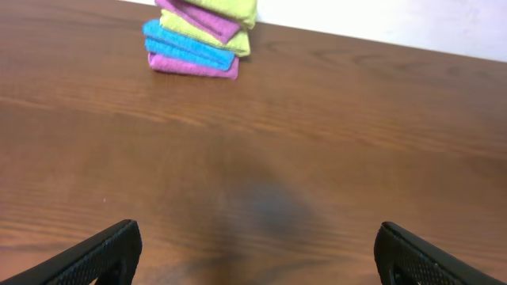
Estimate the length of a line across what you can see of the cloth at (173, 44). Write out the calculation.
Physical span: about 14.5 cm
Edges: (143, 31), (228, 68)
Apparent span = sqrt((228 - 143)^2 + (68 - 31)^2) = 93 px
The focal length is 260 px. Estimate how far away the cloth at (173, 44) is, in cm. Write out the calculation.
Distance from the camera = focal length * physical span / apparent span = 260 * 14.5 / 93 = 40.5 cm
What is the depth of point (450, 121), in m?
0.485
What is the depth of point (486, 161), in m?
0.434
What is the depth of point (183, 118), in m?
0.391
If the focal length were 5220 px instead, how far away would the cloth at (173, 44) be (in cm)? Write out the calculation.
Distance from the camera = focal length * physical span / apparent span = 5220 * 14.5 / 93 = 813.9 cm
